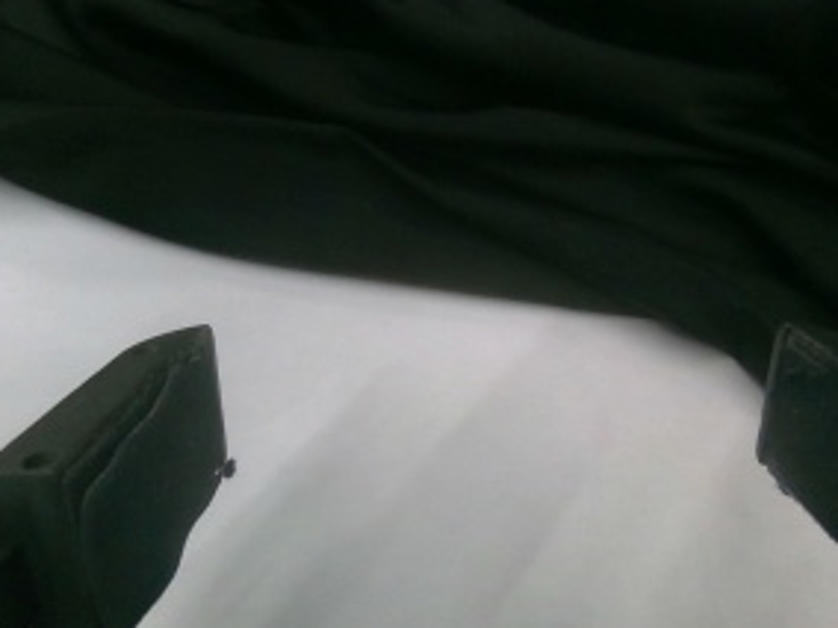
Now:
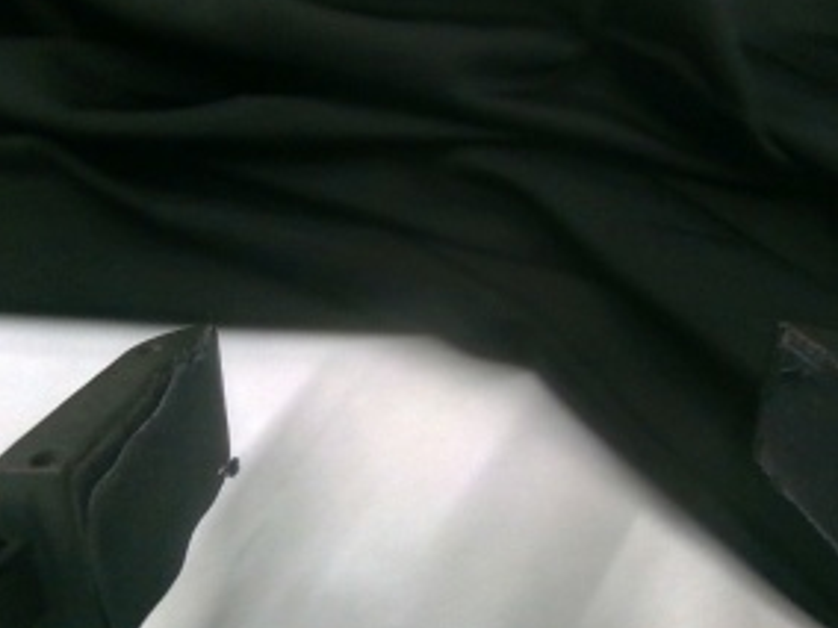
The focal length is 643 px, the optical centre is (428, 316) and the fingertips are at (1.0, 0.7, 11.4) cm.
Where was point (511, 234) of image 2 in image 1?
[724, 241]
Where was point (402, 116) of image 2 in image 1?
[631, 138]
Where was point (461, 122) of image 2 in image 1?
[686, 144]
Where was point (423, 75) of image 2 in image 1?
[653, 105]
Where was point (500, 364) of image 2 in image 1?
[707, 348]
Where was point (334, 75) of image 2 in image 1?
[577, 99]
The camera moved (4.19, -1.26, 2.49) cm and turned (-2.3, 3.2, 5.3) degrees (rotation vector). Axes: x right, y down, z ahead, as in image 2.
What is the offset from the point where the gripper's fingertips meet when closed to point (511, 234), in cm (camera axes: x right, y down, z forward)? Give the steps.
In image 1: (724, 241)
Lens distortion: small
Without the rotation = (724, 241) rotated by (2.3, -3.2, -5.3) degrees = (674, 192)
Disparity in x = 674 - 511 = 163 px
Pixels from centre = 674 - 428 = 246 px
Depth = (focal length * move right - pixels from centre * move ahead) / disparity = (643 * 4.19 - 246 * 2.49) / 163 = (2694.17 - 612.54) / 163 = 2081.63 / 163 = 12.8 cm
Right of the camera = (x - centre x) * depth / focal length = (511 - 428) * 12.8 / 643 = 1.7 cm
Down from the camera = (y - centre y) * depth / focal length = (234 - 316) * 12.8 / 643 = -1.6 cm
From the fingertips = (right, down, depth) - fingertips = (1.7, -1.6, 12.8) - (1.0, 0.7, 11.4) = (0.7, -2.3, 1.4) cm
Would the fingertips close on that exact spot? no
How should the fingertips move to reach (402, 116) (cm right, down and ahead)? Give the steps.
In image 1: (631, 138)
Lens distortion: small
Without the rotation = (631, 138) rotated by (2.3, -3.2, -5.3) degrees = (576, 96)
Disparity in x = 576 - 402 = 174 px
Pixels from centre = 576 - 428 = 148 px
Depth = (focal length * move right - pixels from centre * move ahead) / disparity = (643 * 4.19 - 148 * 2.49) / 174 = (2694.17 - 368.52) / 174 = 2325.65 / 174 = 13.4 cm
Right of the camera = (x - centre x) * depth / focal length = (402 - 428) * 13.4 / 643 = -0.5 cm
Down from the camera = (y - centre y) * depth / focal length = (116 - 316) * 13.4 / 643 = -4.2 cm
From the fingertips = (right, down, depth) - fingertips = (-0.5, -4.2, 13.4) - (1.0, 0.7, 11.4) = (-1.5, -4.9, 2.0) cm
Would the fingertips close on that exact spot? no
